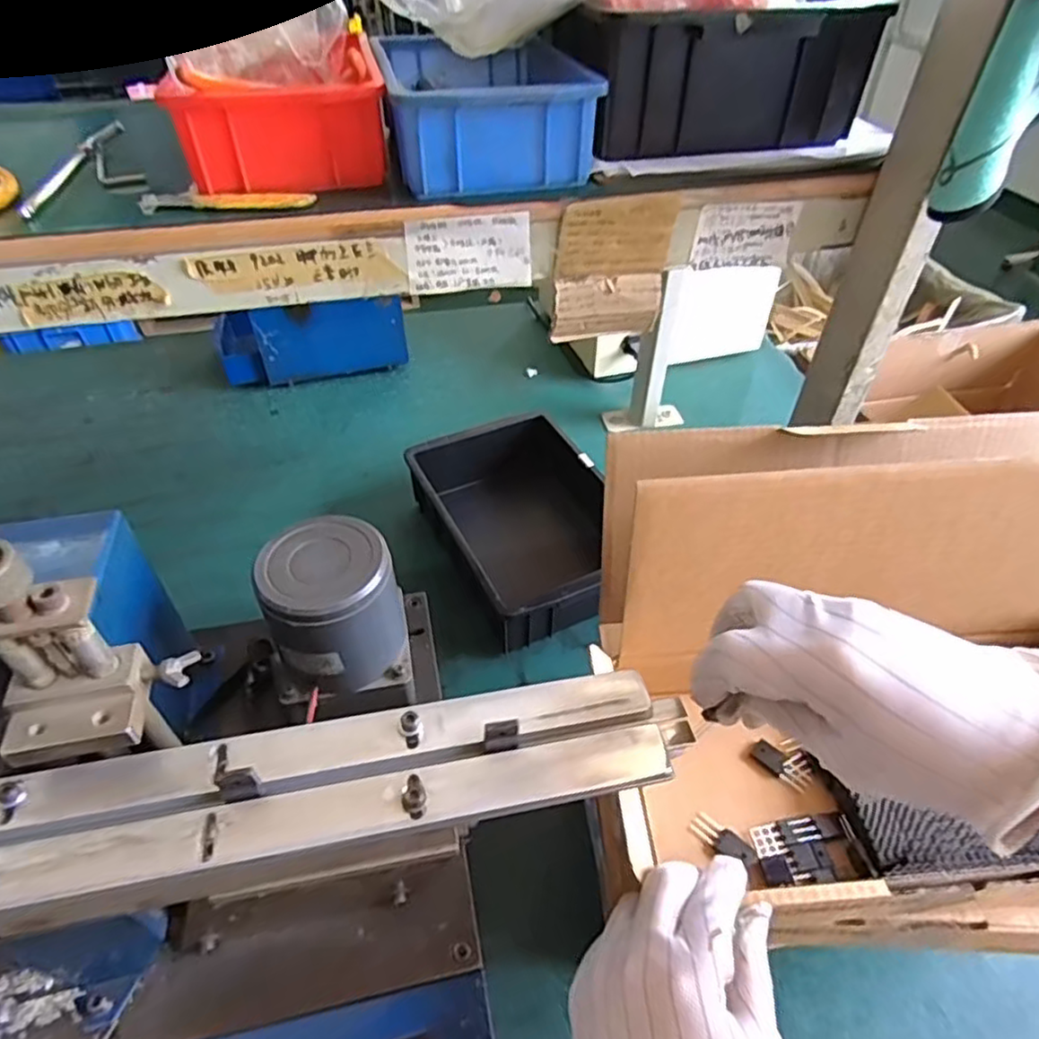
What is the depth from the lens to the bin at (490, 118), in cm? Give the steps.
Opposite edges: (384, 86), (608, 86)
Physical size across the line of sight: about 16.0 cm
Size in the image = 608 - 384 = 224 px
Focal length: about 670 px
Distance = focal length * physical size / size in the image = 670 * 16.0 / 224 = 47.9 cm
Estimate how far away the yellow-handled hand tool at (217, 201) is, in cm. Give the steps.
Opposite edges: (138, 202), (317, 198)
Physical size across the line of sight: about 11.2 cm
Size in the image = sqrt((317 - 138)^2 + (202 - 198)^2) = 179 px
Distance = focal length * physical size / size in the image = 670 * 11.2 / 179 = 41.9 cm
